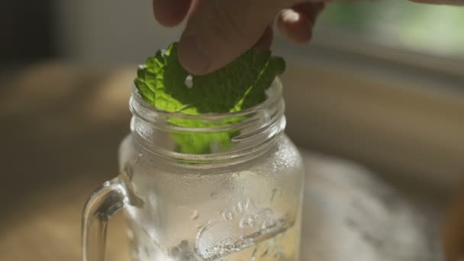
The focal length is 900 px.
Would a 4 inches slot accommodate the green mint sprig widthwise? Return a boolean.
True
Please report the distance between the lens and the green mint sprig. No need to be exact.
Maybe 16 inches.
